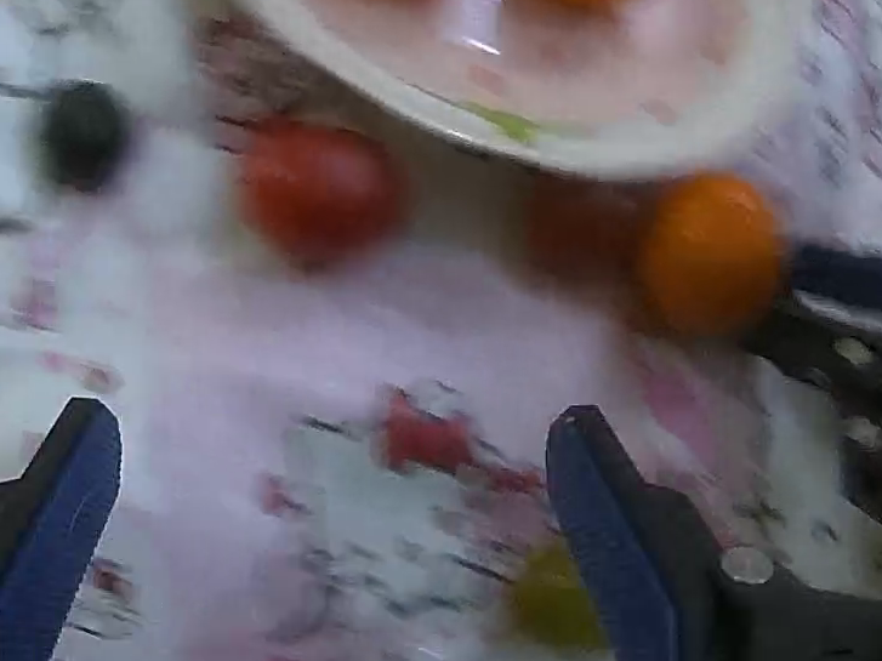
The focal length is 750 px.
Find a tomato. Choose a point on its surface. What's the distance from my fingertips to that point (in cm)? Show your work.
Where the fingertips would meet: pixel (328, 416), depth ~ 13.1 cm
Tomato: pixel (322, 191), depth ~ 15.9 cm
Forward = object depth - fingertip depth = 15.9 - 13.1 = 2.8 cm
Right of the fingertips ~ -0.1 cm
Down from the fingertips ~ -4.1 cm
Distance = sqrt(forward**2 + right**2 + down**2) = sqrt(2.8**2 + (-0.1)**2 + (-4.1)**2) = 5.0 cm
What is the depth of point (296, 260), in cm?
17.0
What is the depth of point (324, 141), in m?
0.163
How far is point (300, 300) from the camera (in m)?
0.168
